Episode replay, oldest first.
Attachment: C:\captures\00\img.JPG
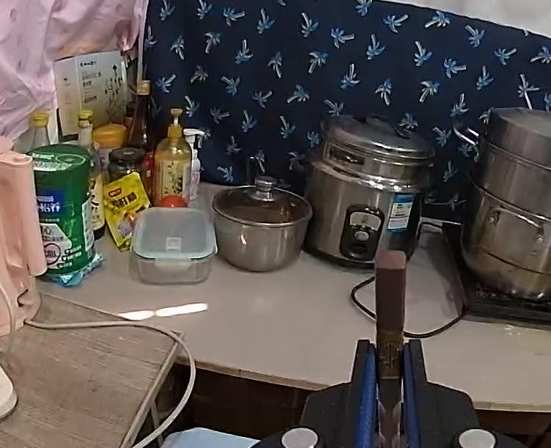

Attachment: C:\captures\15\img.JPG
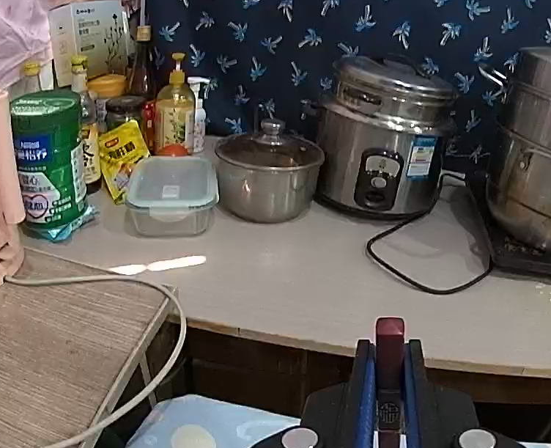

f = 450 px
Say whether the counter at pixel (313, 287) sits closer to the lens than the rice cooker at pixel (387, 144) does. yes
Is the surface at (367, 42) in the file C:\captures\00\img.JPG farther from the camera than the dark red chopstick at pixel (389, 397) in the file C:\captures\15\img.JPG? yes
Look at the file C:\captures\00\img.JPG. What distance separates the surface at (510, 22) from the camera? about 0.942 metres
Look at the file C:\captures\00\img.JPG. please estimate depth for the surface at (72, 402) about 0.466 metres
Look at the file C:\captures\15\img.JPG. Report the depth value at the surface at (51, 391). about 0.384 metres
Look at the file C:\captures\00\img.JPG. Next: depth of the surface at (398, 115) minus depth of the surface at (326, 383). about 0.411 metres
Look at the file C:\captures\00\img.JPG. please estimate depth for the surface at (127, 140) about 0.969 metres
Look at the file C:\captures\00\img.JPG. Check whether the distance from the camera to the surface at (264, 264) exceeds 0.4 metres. yes
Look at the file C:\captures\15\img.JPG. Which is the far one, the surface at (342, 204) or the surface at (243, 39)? the surface at (243, 39)
